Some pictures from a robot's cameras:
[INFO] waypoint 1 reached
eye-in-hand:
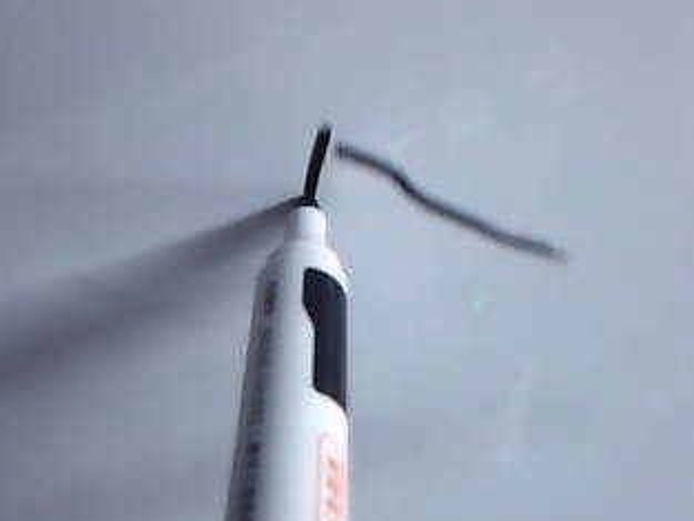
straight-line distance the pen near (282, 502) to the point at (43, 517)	148 millimeters
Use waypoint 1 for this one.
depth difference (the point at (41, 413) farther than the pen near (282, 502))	114 millimeters
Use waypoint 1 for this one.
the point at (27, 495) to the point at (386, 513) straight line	83 millimeters
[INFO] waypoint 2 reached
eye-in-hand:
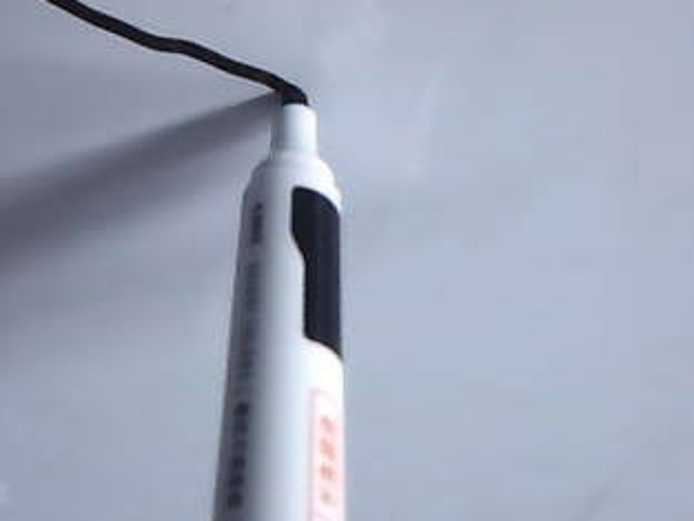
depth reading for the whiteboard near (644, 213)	172 millimeters
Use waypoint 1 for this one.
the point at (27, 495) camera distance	229 millimeters
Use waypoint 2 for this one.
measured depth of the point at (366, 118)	166 millimeters
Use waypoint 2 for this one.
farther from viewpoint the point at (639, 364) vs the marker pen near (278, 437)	The point at (639, 364)
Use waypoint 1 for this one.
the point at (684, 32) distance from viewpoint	156 millimeters
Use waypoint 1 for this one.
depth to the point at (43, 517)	231 millimeters
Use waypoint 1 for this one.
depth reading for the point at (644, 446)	190 millimeters
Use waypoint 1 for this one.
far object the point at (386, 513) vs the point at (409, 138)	The point at (386, 513)
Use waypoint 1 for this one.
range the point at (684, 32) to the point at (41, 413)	149 millimeters
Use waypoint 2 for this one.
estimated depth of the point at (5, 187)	186 millimeters
